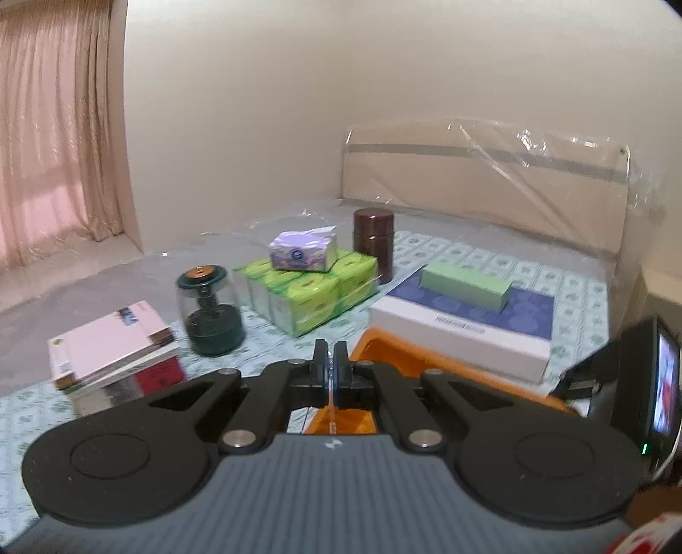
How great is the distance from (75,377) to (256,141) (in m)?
1.306

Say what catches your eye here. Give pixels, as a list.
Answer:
- thin pale chain (330, 405)

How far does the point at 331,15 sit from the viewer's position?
1424mm

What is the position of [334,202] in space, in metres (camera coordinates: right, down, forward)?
(0.010, -0.392, 1.802)

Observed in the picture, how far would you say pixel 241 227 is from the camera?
1.413 meters

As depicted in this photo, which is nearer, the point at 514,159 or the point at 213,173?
the point at 514,159

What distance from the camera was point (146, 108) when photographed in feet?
3.238

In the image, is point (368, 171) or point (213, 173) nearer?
point (213, 173)

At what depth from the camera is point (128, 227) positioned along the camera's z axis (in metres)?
1.361

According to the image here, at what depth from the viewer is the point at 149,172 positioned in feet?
3.555

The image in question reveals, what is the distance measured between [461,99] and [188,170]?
1278 mm

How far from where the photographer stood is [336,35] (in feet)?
4.910

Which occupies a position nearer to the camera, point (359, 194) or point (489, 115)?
point (489, 115)

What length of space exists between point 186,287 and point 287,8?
158.9 centimetres

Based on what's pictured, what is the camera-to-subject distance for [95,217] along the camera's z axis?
4.755 feet

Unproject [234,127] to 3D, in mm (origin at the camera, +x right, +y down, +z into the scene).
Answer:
(-449, -649, 1293)

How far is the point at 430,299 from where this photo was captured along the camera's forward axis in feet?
2.014

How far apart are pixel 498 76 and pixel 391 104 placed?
616mm
